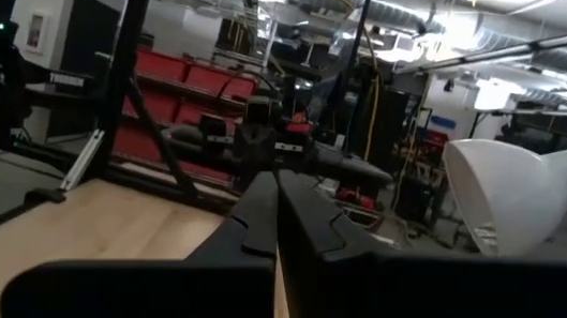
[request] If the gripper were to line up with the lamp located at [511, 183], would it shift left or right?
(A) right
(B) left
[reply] (A) right
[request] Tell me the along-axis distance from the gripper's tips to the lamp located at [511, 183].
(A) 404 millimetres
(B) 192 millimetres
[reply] (B) 192 millimetres
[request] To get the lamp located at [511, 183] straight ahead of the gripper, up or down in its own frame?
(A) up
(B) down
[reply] (B) down
